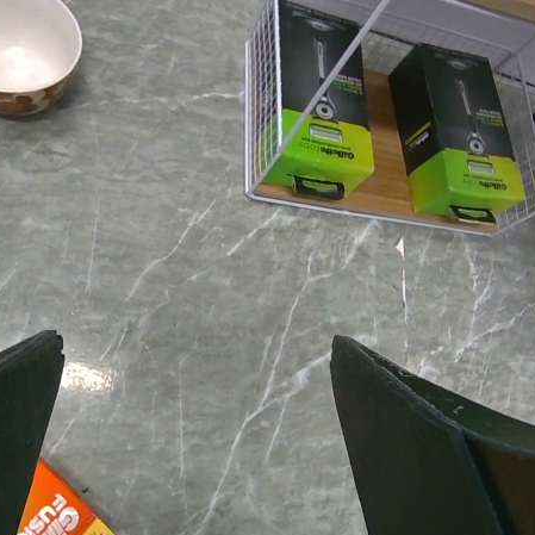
Input: The orange pack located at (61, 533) is fixed in place; which horizontal direction should the green box located at (462, 172) be shifted to reach it?
Output: Left.
Input: Can you tell me if the green box located at (462, 172) is narrow enough for a gripper that opens to 8 inches? (Y/N)
Output: Y.
Input: Imagine the robot picked up the orange pack and placed it at the green box located at (462, 172). Would it have moved the object closer to the camera or farther from the camera?
Output: Farther.
